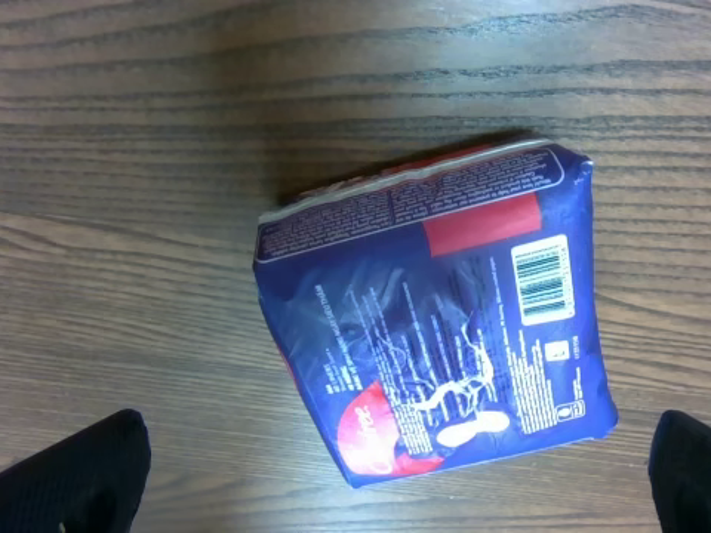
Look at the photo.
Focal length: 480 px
Query: Tell me: which way should the gripper move sideways to line up with the pack, left or right?
Result: right
Query: For the barcode near x=541, y=256 to reach the location of the pack near x=422, y=265, what distances along the camera's left/right, up/down and forward/back are needed?
Result: 0.039 m to the left, 0.003 m down, 0.000 m forward
